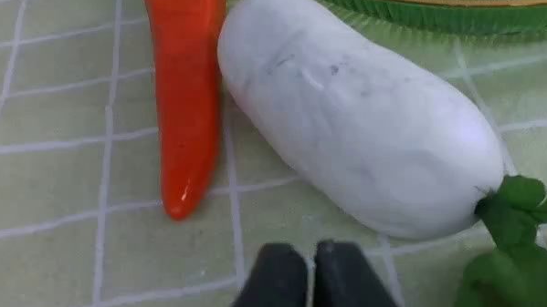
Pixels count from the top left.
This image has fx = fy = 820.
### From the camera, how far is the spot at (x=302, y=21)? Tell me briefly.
Approximately 10.6 inches.

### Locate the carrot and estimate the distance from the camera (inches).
(x=184, y=53), 12.2 inches

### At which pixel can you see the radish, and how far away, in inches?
(x=357, y=113), 9.5 inches

